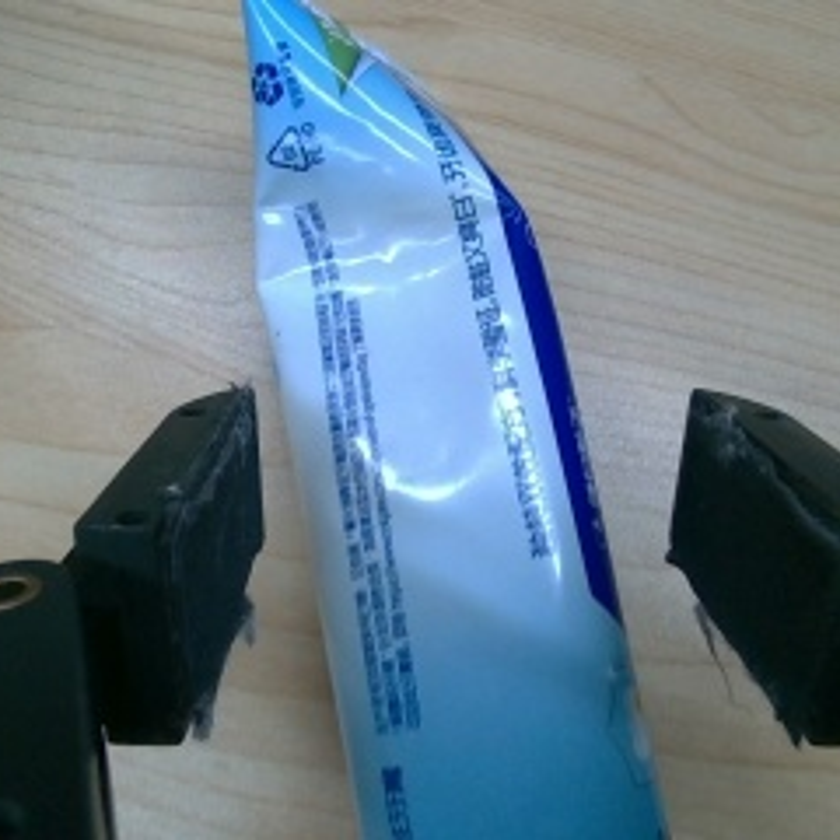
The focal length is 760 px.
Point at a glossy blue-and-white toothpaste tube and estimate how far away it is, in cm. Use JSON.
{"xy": [495, 736], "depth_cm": 9.6}
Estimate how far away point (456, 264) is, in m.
0.12
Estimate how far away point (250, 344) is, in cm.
14.5
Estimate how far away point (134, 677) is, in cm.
7.2
